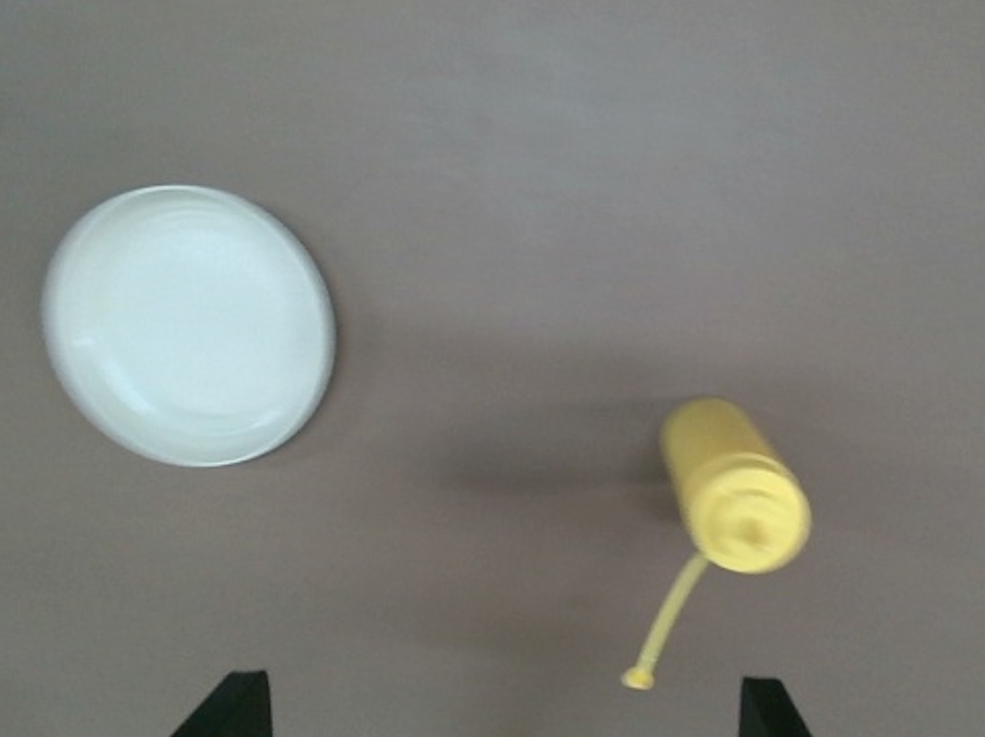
Forward distance along the approach axis, fingertips to the yellow squeeze bottle? Round it.
10 inches

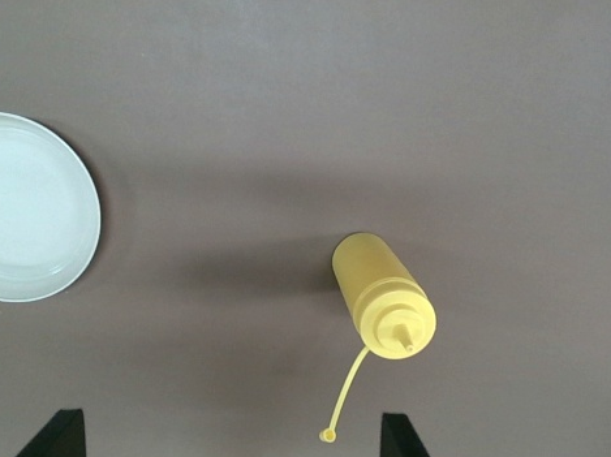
Forward distance along the approach axis, fingertips to the yellow squeeze bottle? Round it.
9 inches

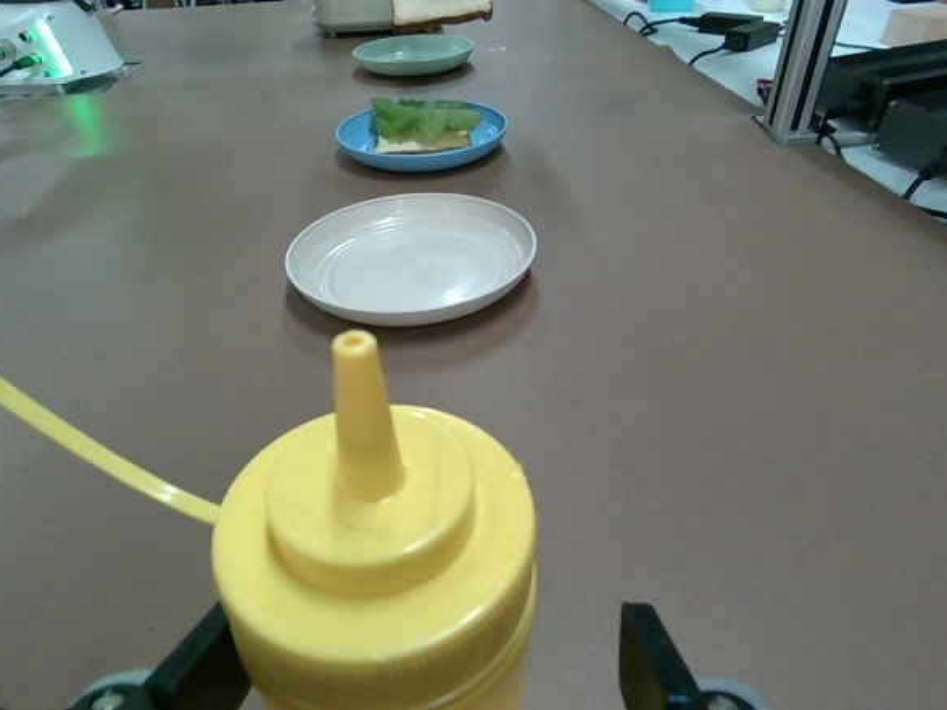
Forward distance along the approach axis, fingertips to the plate at pixel (x=409, y=258)? Round it.
15 inches

